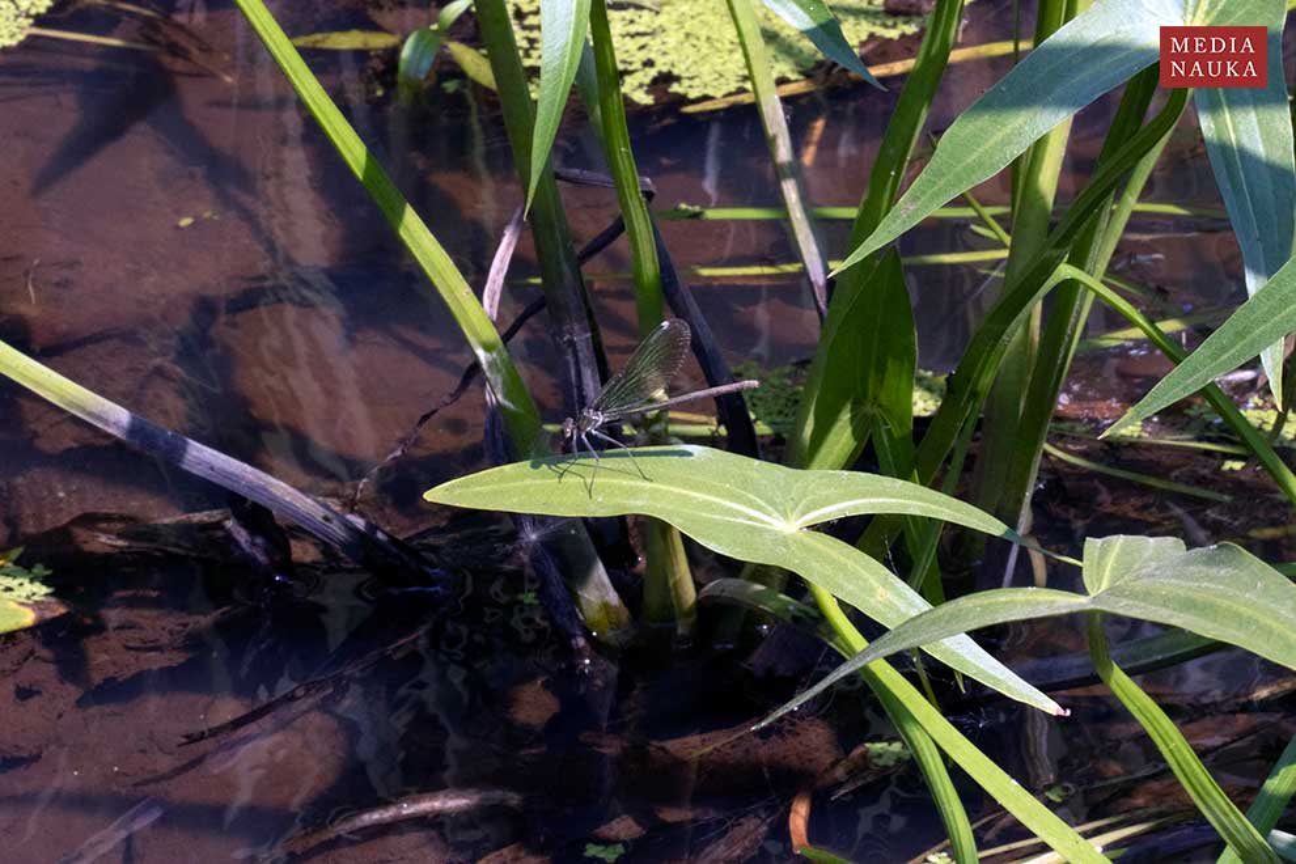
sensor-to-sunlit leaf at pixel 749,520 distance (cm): 42
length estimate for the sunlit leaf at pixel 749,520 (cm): 16
